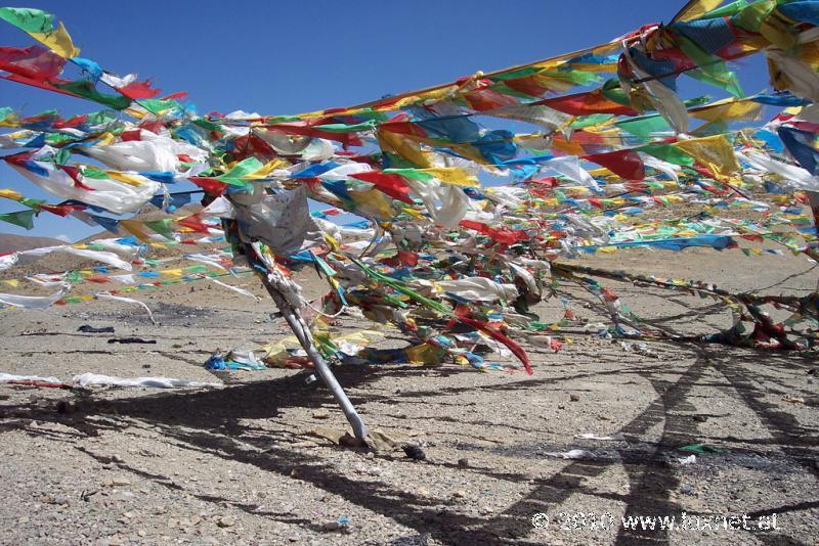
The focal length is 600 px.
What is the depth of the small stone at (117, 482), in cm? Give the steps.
Edge pixels: (105, 483), (130, 483)
True size ≈ 11.3 cm
Size in pixels = 130 - 105 = 25 px
Distance from the camera = focal length × true size / size in pixels = 600 × 11.3 / 25 = 271.2 cm
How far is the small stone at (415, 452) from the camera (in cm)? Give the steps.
Edge pixels: (401, 446), (426, 459)
True size ≈ 15.4 cm
Size in pixels = √((426 - 401)² + (459 - 446)²) = 28 px
Distance from the camera = focal length × true size / size in pixels = 600 × 15.4 / 28 = 330.0 cm
